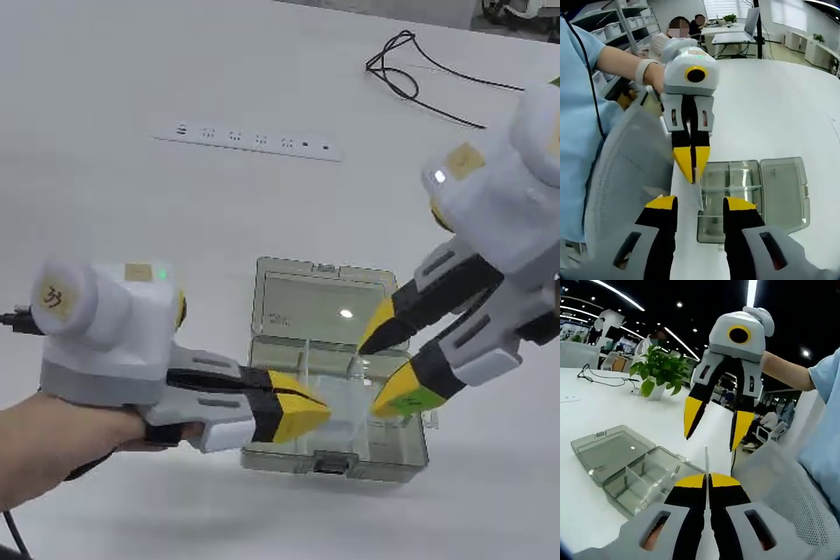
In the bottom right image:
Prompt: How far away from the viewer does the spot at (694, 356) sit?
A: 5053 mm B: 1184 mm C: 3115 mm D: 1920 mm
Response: A: 5053 mm

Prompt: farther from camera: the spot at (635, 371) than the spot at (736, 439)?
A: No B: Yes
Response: B: Yes

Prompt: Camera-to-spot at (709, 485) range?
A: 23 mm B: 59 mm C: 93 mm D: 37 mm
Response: C: 93 mm

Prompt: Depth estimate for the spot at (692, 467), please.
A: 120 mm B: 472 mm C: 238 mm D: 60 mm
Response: C: 238 mm

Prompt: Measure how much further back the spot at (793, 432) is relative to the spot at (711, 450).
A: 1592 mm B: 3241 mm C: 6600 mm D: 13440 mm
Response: A: 1592 mm

